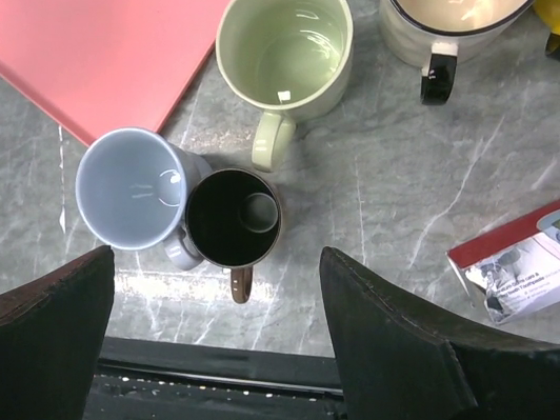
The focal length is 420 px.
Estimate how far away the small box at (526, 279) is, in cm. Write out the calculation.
True span ≈ 6.2 cm
Opposite edges: (502, 226), (540, 310)
Span in the image = sqrt((540 - 502)^2 + (310 - 226)^2) = 92 px
Depth = focal length * true span / span in the image = 420 * 6.2 / 92 = 28.3 cm
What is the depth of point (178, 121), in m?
0.377
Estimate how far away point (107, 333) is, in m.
0.407
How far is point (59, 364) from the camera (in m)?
0.103
